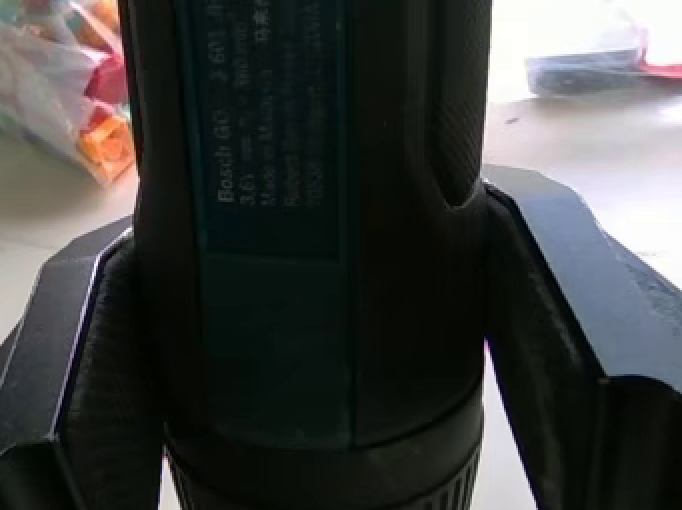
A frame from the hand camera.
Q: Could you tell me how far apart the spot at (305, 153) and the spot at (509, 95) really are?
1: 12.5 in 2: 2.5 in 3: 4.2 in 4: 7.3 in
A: 1
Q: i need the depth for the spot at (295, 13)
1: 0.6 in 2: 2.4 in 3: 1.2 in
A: 2
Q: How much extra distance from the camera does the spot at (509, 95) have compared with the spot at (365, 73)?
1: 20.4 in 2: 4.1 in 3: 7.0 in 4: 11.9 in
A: 4
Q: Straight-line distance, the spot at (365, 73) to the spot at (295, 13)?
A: 0.3 in
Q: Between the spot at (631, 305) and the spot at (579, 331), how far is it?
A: 0.2 in
